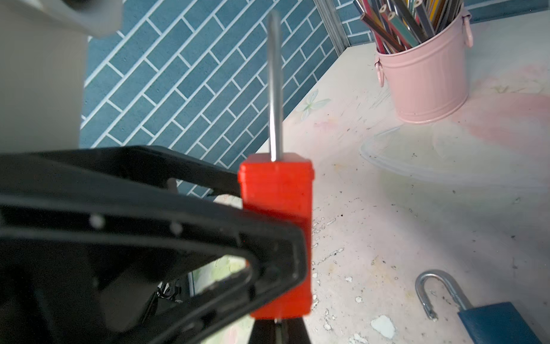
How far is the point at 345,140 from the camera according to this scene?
39.6cm

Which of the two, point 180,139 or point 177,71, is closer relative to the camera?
point 177,71

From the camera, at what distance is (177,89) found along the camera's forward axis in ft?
1.736

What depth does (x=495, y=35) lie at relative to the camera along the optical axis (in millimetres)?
322

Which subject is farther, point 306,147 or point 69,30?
point 306,147

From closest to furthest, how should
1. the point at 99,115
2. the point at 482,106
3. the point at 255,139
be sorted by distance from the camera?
the point at 482,106 → the point at 99,115 → the point at 255,139

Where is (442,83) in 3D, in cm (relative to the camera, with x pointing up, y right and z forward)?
(10.8, 21.8, 26.3)

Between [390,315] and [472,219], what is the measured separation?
127 mm

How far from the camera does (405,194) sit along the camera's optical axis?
26.5cm

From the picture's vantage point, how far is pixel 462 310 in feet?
0.573

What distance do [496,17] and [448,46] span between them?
10.07 inches

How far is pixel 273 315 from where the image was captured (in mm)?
63

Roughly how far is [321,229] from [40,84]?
0.309 m

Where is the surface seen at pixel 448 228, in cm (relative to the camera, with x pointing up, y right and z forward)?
(-5.8, 18.9, 21.5)

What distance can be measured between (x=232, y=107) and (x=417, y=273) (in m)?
0.555

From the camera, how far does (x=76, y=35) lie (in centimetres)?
7.6

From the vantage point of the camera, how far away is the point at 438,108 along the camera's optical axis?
0.939ft

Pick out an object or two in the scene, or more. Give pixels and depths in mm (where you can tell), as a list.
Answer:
- blue padlock (499, 327): 151 mm
- key (275, 94)
